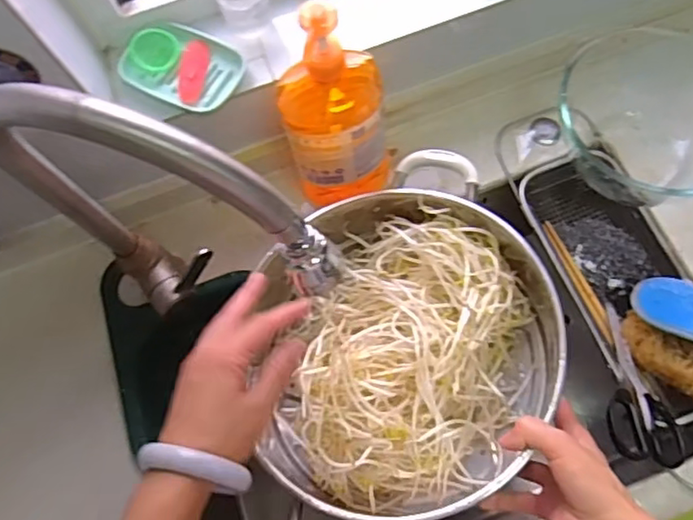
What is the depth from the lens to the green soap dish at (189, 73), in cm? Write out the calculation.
Opposite edges: (127, 42), (234, 93)
Real span across the view: about 12.1 cm
Span in pixels = sqrt((234 - 127)^2 + (93 - 42)^2) = 119 px
Focal length: about 610 px
Distance from the camera = focal length * real span / span in pixels = 610 * 12.1 / 119 = 62.0 cm
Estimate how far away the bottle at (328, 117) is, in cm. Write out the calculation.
Opposite edges: (305, 2), (362, 194)
Real span across the view: about 20.0 cm
Span in pixels = sqrt((362 - 305)^2 + (194 - 2)^2) = 200 px
Distance from the camera = focal length * real span / span in pixels = 610 * 20.0 / 200 = 61.0 cm
